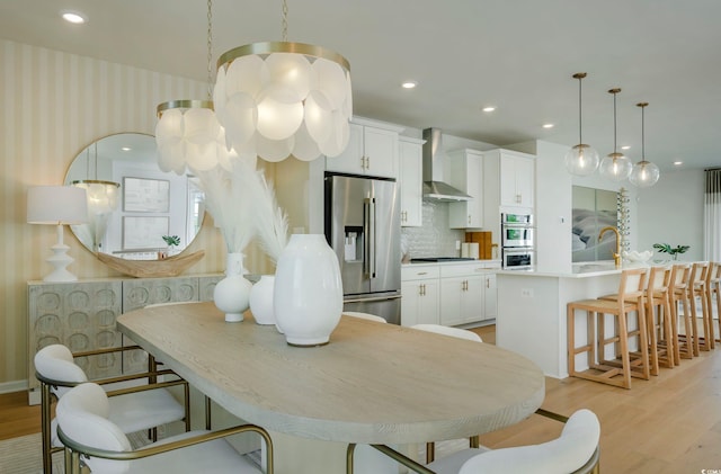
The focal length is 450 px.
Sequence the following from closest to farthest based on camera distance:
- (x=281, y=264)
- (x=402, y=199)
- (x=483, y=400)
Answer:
(x=483, y=400) → (x=281, y=264) → (x=402, y=199)

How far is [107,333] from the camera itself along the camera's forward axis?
3426 mm

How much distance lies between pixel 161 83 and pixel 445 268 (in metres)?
3.66

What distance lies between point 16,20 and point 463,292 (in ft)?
16.5

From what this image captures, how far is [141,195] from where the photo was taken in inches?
158

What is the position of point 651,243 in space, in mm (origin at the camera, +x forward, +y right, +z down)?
(10164, 6651, 154)

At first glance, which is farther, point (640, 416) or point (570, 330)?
point (570, 330)

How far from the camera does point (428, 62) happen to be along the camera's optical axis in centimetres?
380

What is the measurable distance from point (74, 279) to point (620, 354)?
500cm

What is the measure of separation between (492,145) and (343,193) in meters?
3.63

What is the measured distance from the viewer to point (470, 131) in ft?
20.2

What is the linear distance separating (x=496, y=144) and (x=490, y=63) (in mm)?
3376

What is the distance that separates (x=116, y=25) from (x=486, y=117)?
13.2 ft

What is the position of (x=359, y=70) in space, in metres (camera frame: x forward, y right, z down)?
(3.98, -0.01, -1.49)

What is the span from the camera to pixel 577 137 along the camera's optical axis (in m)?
6.54

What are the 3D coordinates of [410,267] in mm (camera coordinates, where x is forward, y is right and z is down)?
(5078, 572, 347)

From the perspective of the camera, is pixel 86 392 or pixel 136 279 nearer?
pixel 86 392

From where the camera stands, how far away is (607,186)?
946 centimetres

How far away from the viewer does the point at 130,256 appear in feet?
12.9

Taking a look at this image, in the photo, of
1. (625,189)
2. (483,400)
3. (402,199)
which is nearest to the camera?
(483,400)

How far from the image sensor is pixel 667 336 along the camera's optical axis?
4207 millimetres

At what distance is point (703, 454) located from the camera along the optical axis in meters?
2.37
